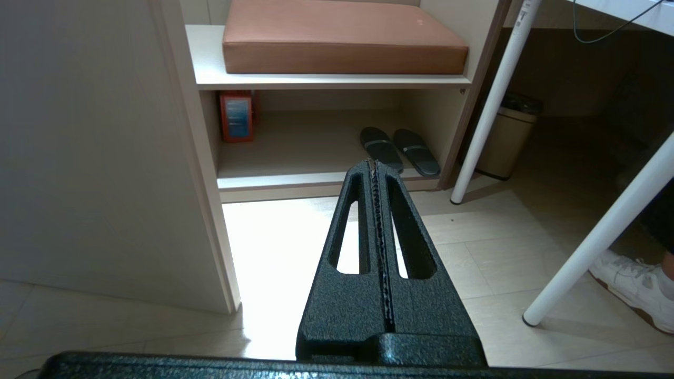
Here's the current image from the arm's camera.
Find the real distance, not the image one, between the floor at <500, 247> and the surface at <200, 50>. Use meters. Reply in plain English.

Around 1.1 meters, point to point.

What depth does the camera see the floor at <500, 247> at (meters)? Reply in plain English.

Approximately 1.1 meters.

how far away is the surface at <641, 62> from the camera in this shot
Use meters. Reply in plain English.

The camera is 1.6 meters from the surface at <641, 62>.

Which is the more faraway one, the surface at <312, 70> or the surface at <544, 72>? Reply in plain English.

The surface at <544, 72>, it's more distant.

